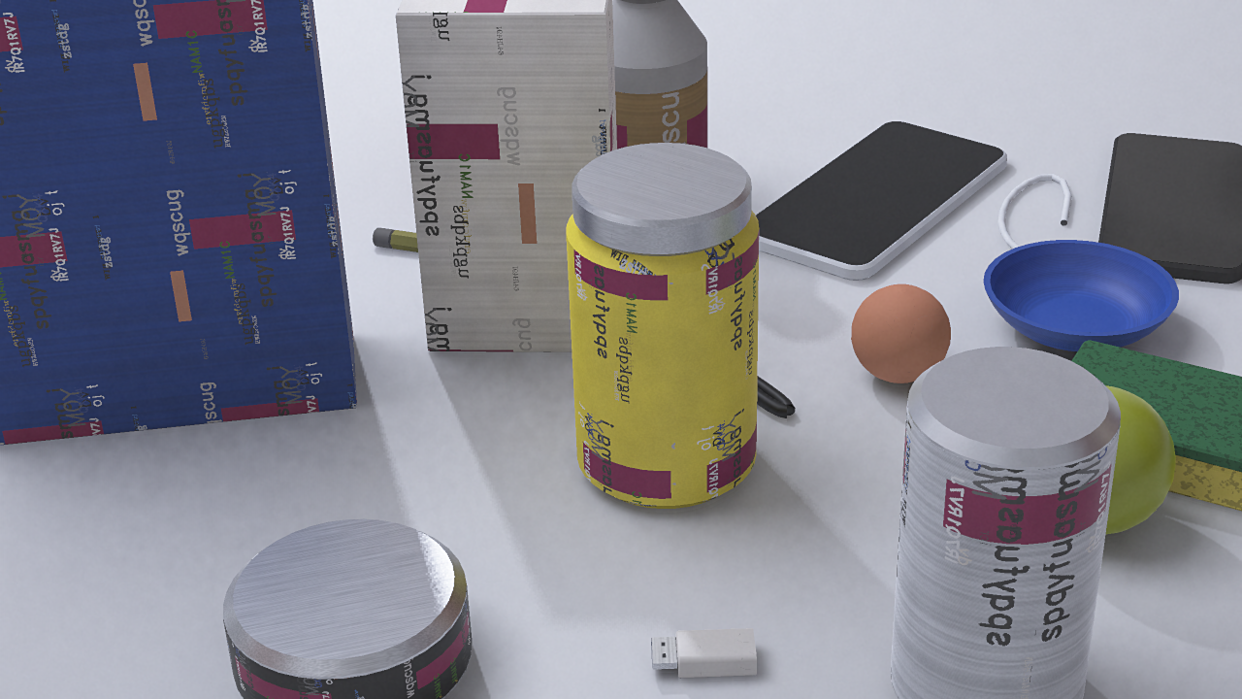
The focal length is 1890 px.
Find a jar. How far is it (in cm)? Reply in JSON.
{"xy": [664, 323], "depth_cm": 70.0}
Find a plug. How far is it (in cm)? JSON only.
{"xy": [706, 652], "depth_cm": 66.5}
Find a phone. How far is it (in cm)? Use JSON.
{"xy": [876, 199], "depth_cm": 95.3}
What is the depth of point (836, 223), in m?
0.932
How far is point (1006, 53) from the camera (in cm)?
112.2
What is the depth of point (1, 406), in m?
0.793
